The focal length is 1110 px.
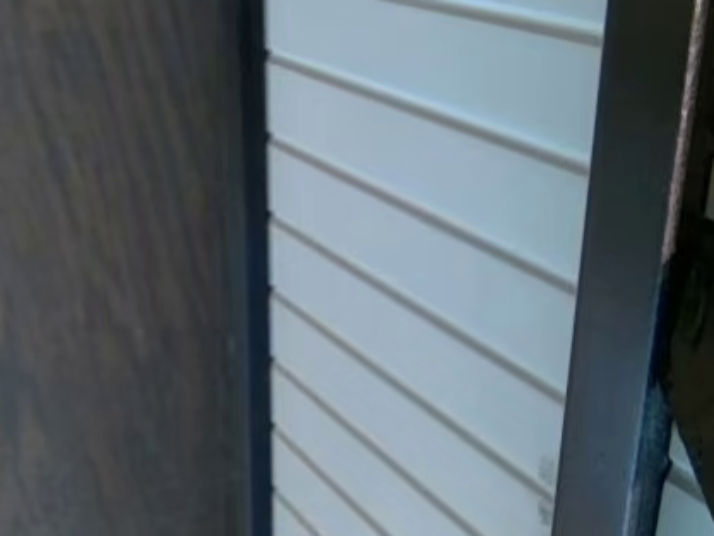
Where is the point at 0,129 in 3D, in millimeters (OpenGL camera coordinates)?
(-117, 46, -350)

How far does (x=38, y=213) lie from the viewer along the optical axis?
36.6 centimetres

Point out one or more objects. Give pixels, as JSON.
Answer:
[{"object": "bar handle", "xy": [630, 187]}]

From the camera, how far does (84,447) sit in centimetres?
40.6

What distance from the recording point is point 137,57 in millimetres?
366

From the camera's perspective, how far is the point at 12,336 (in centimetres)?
37.6

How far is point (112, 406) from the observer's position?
40.6 cm

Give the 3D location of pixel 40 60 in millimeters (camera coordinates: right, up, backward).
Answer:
(-103, 68, -349)

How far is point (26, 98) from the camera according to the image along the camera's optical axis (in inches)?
13.81

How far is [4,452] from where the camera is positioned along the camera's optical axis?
39.0cm

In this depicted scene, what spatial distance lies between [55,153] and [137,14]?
5.4cm

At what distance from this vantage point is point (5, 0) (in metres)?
0.34
